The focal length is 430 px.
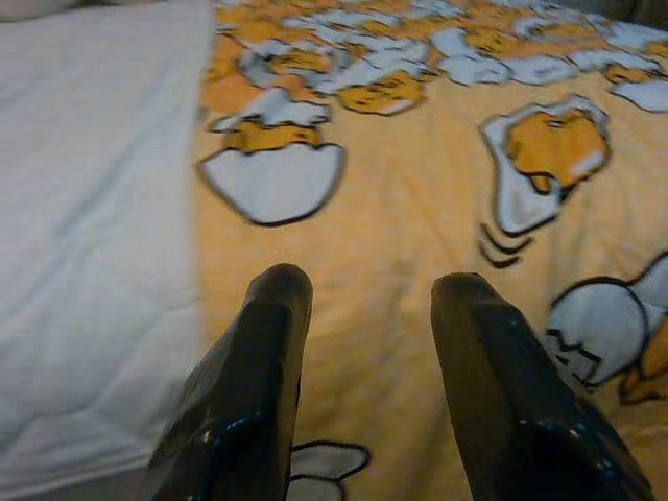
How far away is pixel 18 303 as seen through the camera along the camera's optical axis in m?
0.293

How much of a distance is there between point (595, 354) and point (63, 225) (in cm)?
45.2

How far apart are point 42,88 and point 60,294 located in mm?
435

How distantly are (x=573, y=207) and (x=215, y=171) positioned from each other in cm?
30.8

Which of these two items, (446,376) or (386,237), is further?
(386,237)

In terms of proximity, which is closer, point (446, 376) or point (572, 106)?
point (446, 376)

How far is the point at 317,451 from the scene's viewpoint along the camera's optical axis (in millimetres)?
313

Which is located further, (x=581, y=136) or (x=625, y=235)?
(x=581, y=136)

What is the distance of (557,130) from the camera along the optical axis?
423 millimetres

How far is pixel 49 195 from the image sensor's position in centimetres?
37.6

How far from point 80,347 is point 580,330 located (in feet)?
1.224

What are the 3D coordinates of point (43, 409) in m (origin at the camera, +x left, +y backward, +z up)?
(0.195, -0.276, -0.105)

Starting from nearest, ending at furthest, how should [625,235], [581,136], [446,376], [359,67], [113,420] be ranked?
[446,376], [113,420], [625,235], [581,136], [359,67]

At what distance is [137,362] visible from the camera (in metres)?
0.286

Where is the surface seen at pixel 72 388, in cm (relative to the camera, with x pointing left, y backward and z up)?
(17.8, -27.9, -9.3)

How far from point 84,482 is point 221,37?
694 mm

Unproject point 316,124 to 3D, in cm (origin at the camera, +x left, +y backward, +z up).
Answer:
(2.2, -43.5, 13.0)

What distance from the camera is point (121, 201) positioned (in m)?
0.370

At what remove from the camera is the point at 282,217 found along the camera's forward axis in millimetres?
332

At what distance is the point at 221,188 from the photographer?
0.359 meters

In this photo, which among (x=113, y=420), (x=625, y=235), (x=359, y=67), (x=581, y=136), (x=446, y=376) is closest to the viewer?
(x=446, y=376)

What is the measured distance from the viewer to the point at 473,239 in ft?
1.042

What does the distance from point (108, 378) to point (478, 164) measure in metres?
0.340
